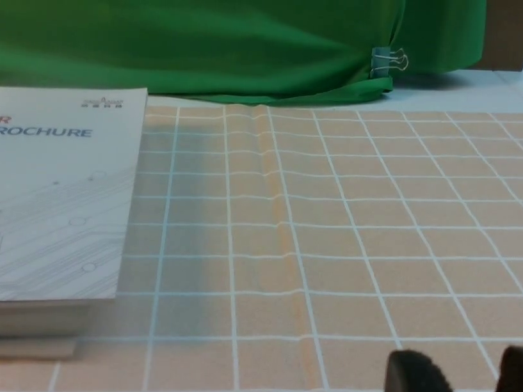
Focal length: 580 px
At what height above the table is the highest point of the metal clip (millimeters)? 46
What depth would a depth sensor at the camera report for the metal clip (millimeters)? 569
